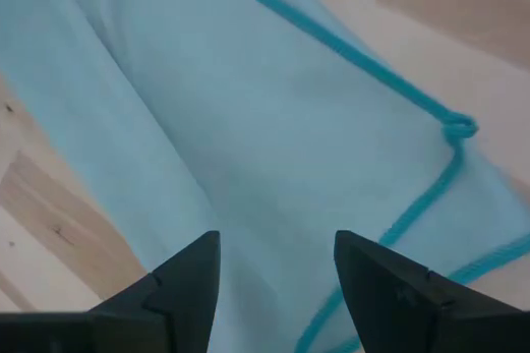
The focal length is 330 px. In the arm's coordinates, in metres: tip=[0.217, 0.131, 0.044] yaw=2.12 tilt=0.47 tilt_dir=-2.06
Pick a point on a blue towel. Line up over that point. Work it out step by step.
Blue towel: pixel (232, 122)
Spot straight below the gripper: (298, 225)
Gap right in the image ≈ -0.037 m
Gap up in the image ≈ 0.055 m
Image right, in the arm's axes = (cos(yaw), sin(yaw)) = (cos(2.12), sin(2.12)) = (-0.522, 0.853)
Image up, in the arm's axes = (-sin(yaw), cos(yaw)) = (-0.853, -0.522)
Move = gap right × image right + gap up × image up = -0.037 × (-0.522, 0.853) + 0.055 × (-0.853, -0.522) = (-0.028, -0.060) m
Target = tip + move = (0.217, 0.131) + (-0.028, -0.060) = (0.189, 0.071) m
Distance to move = √((-0.028)² + (-0.060)²) = 0.066 m
Lined up to begin with (within 0.02 m)? 0.066 ≥ 0.02, so no
